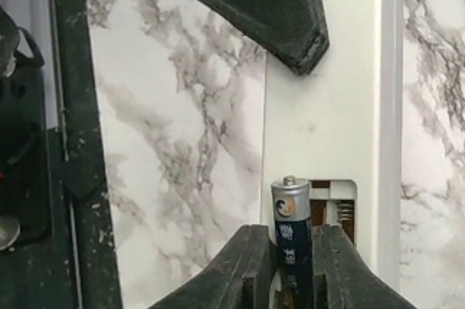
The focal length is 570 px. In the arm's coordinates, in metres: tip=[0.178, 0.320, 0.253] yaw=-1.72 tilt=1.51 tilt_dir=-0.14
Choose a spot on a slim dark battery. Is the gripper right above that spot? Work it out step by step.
Slim dark battery: pixel (290, 191)
Spot straight below the gripper: (291, 240)
Error right in the image: about 0.000 m
Error up in the image: about 0.004 m
Image right, in the arm's axes = (cos(yaw), sin(yaw)) = (cos(-1.72), sin(-1.72)) = (-0.149, -0.989)
Image up, in the arm's axes = (-sin(yaw), cos(yaw)) = (0.989, -0.149)
Move = error right * image right + error up * image up = 0.000 * (-0.149, -0.989) + 0.004 * (0.989, -0.149) = (0.004, -0.001) m
New position = tip + move = (0.178, 0.320) + (0.004, -0.001) = (0.182, 0.319) m
Length of the move = sqrt(0.004^2 + (-0.001)^2) = 0.004 m
Lined up (within 0.02 m)? 0.004 < 0.02, so yes
